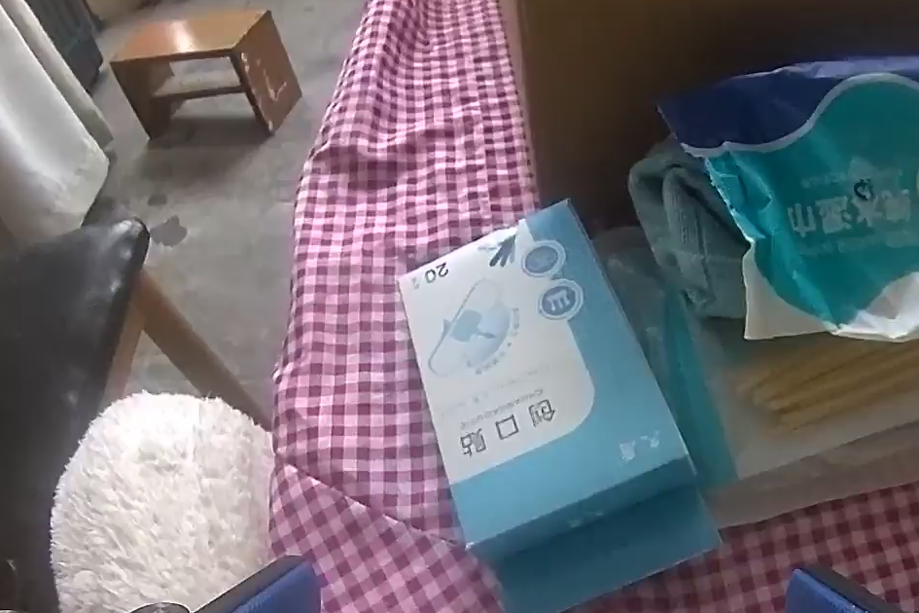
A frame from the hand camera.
Is the cardboard box at 569,468 narrow enough to fit between fingers with a 30 mm opening?
A: Yes
B: No
B
To reach the white fluffy cushion at 163,490, which way would the cardboard box at 569,468 need to slide across the image, right or left?
A: right
B: left
B
